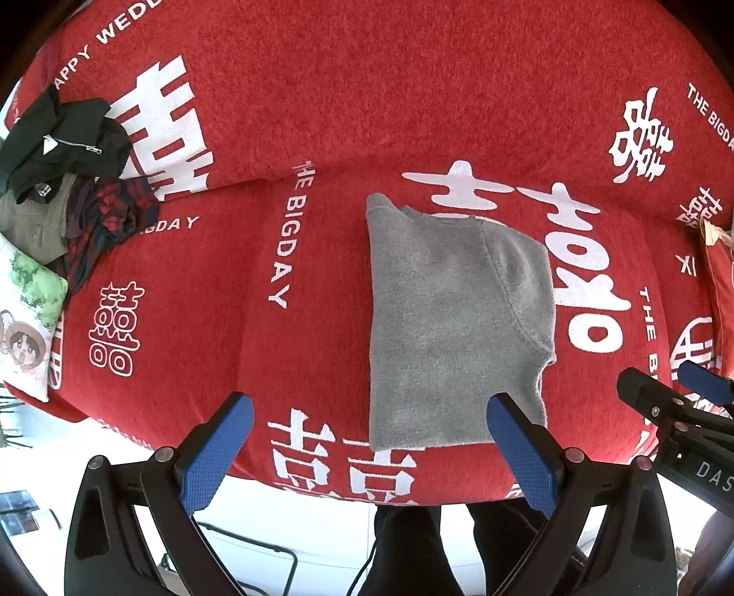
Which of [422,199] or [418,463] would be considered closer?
[418,463]

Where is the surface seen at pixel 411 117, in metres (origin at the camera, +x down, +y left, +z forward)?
(-0.256, -0.059, 0.316)

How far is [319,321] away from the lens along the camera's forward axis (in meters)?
0.357

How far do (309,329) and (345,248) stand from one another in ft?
0.392

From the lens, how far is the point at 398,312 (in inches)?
12.09

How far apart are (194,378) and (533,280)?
469 mm

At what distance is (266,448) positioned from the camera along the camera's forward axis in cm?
33.5

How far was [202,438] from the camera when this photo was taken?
0.078m

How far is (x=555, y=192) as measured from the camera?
394 millimetres

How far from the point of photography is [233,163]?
1.240 ft

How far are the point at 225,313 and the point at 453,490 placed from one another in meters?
0.400

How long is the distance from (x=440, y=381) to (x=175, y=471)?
0.263 metres

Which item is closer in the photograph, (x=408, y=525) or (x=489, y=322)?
(x=489, y=322)

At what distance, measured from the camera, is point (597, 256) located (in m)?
0.351

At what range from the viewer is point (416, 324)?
0.990ft

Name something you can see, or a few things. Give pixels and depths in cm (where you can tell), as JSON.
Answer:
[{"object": "cartoon-print cushion", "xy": [23, 321]}, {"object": "folded garment", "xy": [454, 317], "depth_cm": 30.0}, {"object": "red sofa cover", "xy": [285, 115], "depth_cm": 31.6}]

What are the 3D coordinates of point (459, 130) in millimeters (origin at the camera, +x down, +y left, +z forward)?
(-249, -130, 327)
